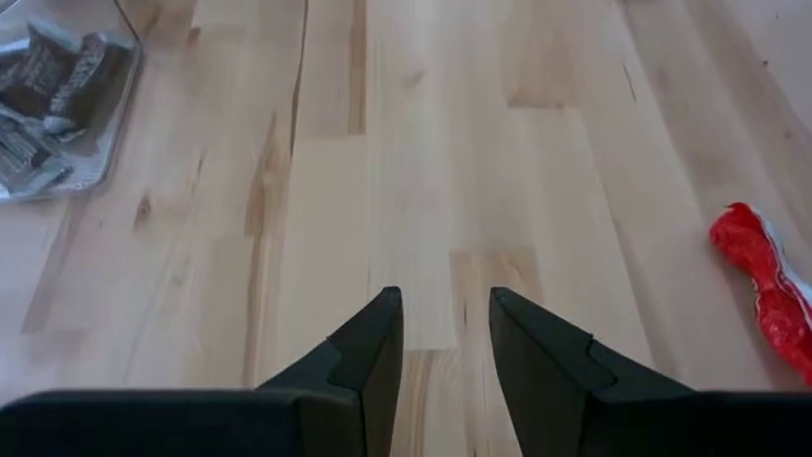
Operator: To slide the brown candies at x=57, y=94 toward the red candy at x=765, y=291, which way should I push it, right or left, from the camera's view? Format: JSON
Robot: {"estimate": "right"}
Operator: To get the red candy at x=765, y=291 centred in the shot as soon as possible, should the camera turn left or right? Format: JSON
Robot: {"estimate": "right"}
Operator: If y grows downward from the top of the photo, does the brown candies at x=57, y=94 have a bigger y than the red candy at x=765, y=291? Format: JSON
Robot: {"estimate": "no"}
